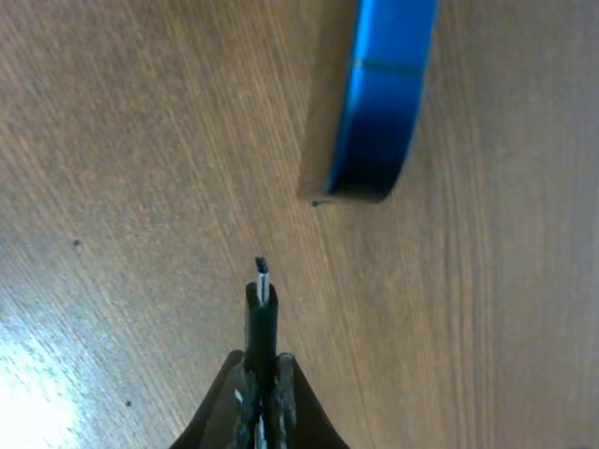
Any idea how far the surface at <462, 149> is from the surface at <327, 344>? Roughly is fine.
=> About 13cm
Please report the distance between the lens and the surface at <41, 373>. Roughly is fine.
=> About 16cm
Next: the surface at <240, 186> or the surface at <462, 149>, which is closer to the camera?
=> The surface at <240, 186>
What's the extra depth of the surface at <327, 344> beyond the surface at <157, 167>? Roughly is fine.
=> About 7cm
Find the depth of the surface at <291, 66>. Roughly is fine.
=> About 17cm
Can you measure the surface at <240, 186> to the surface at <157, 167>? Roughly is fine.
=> About 4cm
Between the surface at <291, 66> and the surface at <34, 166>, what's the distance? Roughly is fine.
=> About 11cm
